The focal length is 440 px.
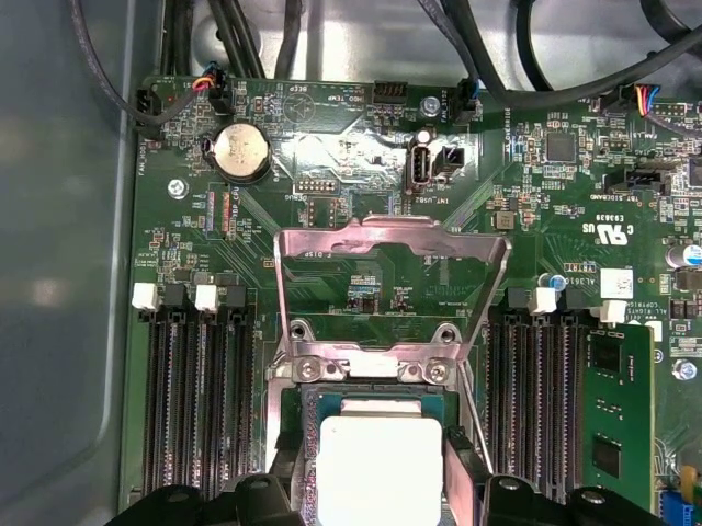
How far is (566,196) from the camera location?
168 millimetres

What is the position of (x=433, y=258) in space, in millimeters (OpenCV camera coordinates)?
(32, -4, 164)

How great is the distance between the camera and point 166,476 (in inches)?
6.09

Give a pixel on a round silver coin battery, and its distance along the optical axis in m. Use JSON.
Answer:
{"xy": [239, 151], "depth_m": 0.158}

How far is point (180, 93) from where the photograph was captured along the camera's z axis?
164 mm

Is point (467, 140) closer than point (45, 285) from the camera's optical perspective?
No

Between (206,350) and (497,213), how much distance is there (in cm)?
11.9

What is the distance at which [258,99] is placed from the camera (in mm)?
166

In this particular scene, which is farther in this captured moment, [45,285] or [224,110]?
[224,110]

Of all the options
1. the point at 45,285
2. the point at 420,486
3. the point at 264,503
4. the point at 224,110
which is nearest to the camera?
the point at 264,503

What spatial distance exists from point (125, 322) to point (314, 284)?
0.229ft

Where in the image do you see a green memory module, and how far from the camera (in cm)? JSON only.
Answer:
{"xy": [620, 407], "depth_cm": 14.2}

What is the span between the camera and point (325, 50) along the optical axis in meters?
0.183

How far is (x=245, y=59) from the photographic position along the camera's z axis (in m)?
0.178

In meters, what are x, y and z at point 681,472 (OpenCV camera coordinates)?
(0.123, 0.076, 0.159)

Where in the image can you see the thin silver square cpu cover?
[384, 227]

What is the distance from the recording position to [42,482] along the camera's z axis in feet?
0.389

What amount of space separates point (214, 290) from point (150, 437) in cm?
6.1

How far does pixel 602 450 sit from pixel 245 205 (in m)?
0.153

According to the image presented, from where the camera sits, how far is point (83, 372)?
5.37 inches
